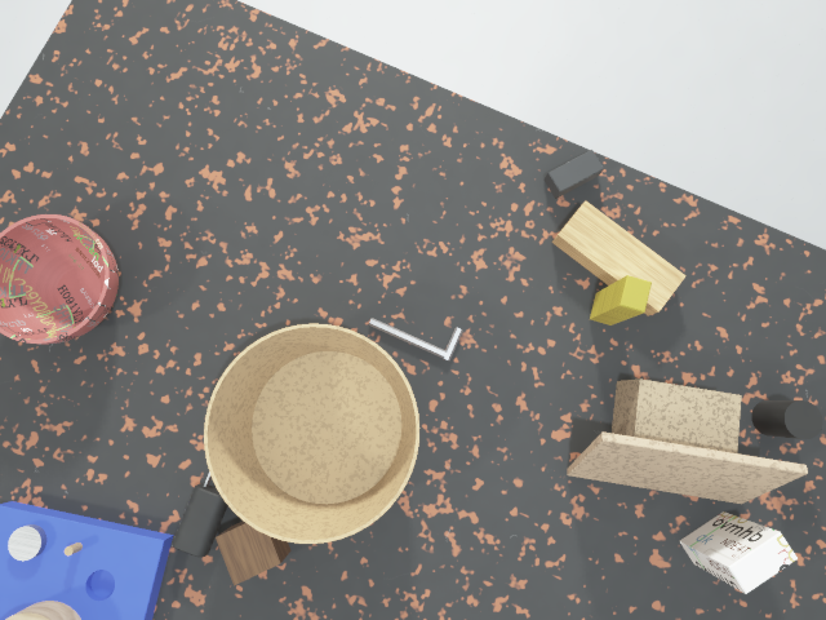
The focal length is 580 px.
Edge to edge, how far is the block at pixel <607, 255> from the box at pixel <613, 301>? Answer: 0.2 inches
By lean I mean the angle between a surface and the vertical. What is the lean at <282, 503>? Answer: 10°
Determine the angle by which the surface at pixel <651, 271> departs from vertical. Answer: 90°
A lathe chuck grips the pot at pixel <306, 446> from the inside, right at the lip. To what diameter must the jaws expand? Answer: 5.1 inches
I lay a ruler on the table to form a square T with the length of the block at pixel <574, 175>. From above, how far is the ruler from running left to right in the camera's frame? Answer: 61°
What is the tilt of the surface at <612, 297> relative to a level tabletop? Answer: 90°
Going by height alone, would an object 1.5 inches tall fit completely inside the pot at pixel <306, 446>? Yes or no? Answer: yes
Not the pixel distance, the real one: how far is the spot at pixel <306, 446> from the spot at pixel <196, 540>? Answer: 3.7 inches
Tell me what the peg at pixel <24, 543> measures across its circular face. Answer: 0.9 inches
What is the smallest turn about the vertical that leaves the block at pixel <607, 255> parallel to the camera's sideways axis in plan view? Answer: 39°
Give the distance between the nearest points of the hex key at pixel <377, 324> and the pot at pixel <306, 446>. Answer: 0.9 inches
